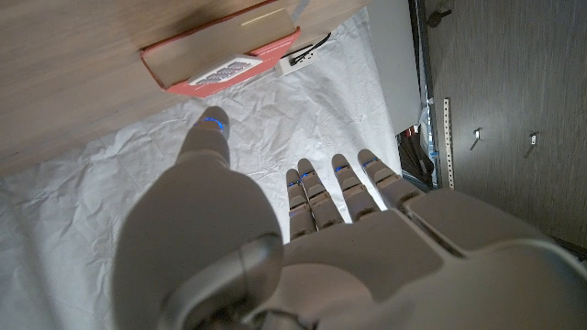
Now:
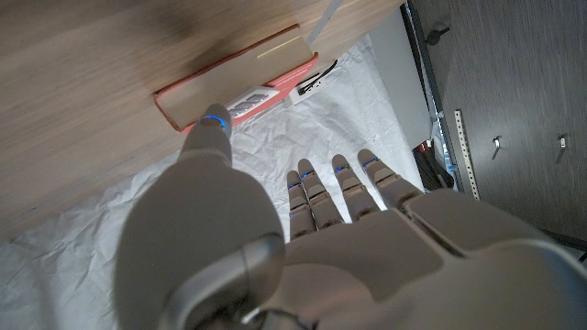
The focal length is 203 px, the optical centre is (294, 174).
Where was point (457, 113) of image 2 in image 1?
[446, 101]
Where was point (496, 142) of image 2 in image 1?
[477, 133]
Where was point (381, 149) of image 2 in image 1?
[366, 129]
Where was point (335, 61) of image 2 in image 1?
[328, 34]
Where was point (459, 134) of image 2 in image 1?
[444, 122]
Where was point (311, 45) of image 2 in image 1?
[298, 17]
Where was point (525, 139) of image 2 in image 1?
[502, 133]
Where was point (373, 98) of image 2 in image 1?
[364, 77]
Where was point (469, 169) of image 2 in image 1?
[448, 157]
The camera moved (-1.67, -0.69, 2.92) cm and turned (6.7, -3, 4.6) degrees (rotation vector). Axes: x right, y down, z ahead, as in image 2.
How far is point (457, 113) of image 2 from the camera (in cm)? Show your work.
In image 1: (446, 101)
Lens distortion: small
Without the rotation = (446, 101) rotated by (-6.7, 3, -4.6) degrees = (451, 112)
Parallax in x = 451 - 457 = -6 px, too small to triangulate
Depth: about 165.4 cm
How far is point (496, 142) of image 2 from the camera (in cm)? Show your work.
In image 1: (477, 133)
Lens distortion: small
Without the rotation = (477, 133) rotated by (-6.7, 3, -4.6) degrees = (490, 141)
Parallax in x = 490 - 496 = -6 px, too small to triangulate
Depth: about 148.5 cm
